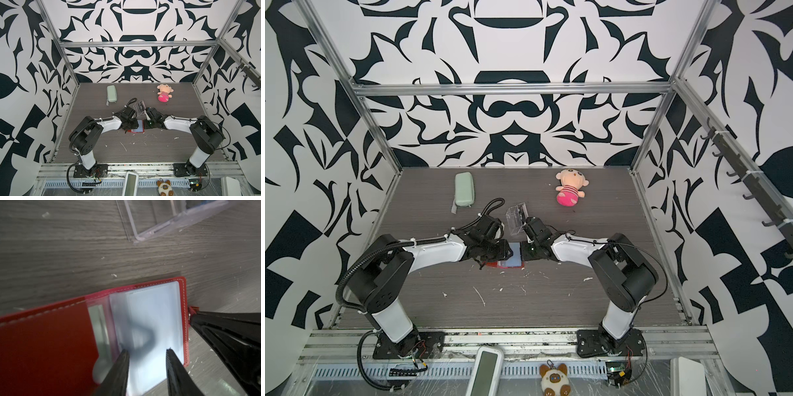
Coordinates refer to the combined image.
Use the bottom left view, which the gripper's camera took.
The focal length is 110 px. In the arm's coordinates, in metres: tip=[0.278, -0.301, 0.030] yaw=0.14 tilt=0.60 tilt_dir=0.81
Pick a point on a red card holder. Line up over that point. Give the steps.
Red card holder: pixel (36, 344)
Spot straight below the gripper: (140, 353)
Error right in the image ~ -0.071 m
Error up in the image ~ 0.023 m
Image right, in the arm's axes = (cos(yaw), sin(yaw)) = (cos(0.14), sin(0.14)) = (0.990, 0.140)
Image up, in the arm's axes = (-sin(yaw), cos(yaw)) = (-0.140, 0.990)
Move = error right * image right + error up * image up = -0.071 * (0.990, 0.140) + 0.023 * (-0.140, 0.990) = (-0.074, 0.013) m
Goal = tip + move = (0.278, -0.301) + (-0.074, 0.013) = (0.204, -0.288) m
Distance to move = sqrt((-0.074)**2 + 0.013**2) = 0.075 m
Already lined up (within 0.02 m)? 0.075 >= 0.02, so no
